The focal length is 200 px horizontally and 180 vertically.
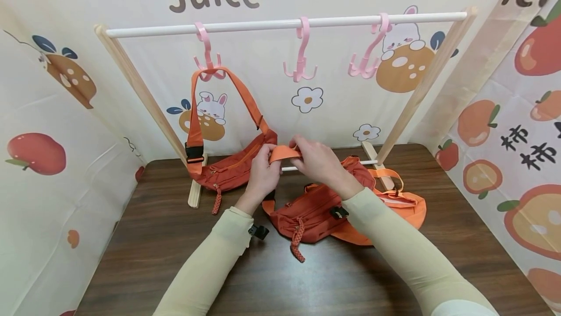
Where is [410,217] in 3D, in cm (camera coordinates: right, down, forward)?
(35.4, 17.8, 55.5)

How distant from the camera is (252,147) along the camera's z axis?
0.61 meters

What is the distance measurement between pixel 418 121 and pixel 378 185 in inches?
10.48

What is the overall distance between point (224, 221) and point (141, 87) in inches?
13.01

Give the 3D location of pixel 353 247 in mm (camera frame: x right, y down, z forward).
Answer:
(187, 255, 523)

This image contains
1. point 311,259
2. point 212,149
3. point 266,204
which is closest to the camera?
point 311,259

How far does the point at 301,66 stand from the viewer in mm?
390

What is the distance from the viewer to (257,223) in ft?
1.80

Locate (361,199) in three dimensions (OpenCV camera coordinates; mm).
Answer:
(156, 86, 390)

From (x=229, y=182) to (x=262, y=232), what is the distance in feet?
0.71

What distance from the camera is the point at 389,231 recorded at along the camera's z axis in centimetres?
36.8

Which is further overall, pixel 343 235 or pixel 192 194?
pixel 192 194

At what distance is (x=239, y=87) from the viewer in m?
0.43

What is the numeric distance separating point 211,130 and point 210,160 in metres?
0.19

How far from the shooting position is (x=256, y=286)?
1.486 feet

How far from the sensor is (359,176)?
1.851ft

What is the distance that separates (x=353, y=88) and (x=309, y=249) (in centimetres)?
47.7

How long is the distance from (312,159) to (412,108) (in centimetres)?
29.0

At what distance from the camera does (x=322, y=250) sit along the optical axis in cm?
51.1

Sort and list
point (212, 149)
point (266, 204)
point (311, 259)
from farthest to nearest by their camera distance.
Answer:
point (212, 149), point (266, 204), point (311, 259)

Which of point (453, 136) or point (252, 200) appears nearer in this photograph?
point (252, 200)

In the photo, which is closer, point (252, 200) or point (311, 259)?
point (252, 200)

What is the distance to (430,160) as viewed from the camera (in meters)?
0.69
